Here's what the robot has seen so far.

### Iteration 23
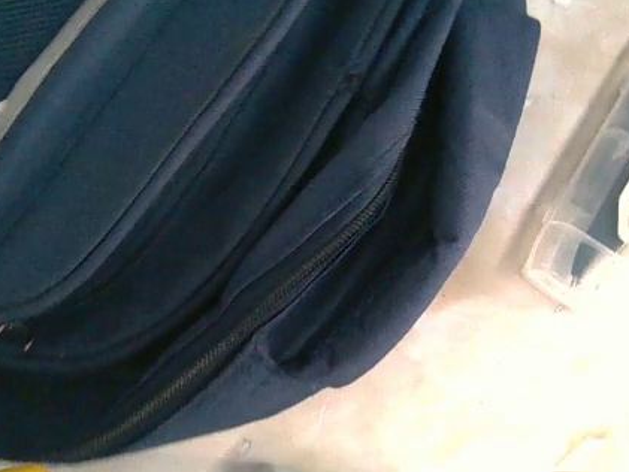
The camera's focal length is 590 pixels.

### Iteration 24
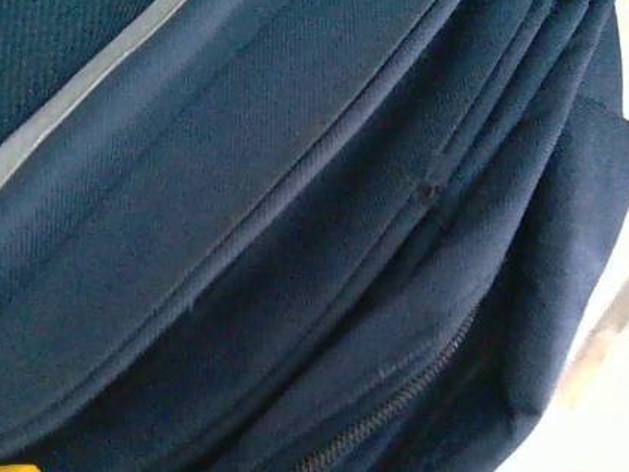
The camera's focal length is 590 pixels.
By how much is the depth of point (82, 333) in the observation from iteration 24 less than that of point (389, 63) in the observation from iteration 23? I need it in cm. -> 6.7 centimetres
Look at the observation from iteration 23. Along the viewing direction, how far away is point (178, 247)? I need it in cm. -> 18.7 centimetres
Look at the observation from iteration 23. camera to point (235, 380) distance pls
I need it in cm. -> 16.9 centimetres
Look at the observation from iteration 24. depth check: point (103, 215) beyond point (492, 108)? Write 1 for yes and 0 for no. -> 0
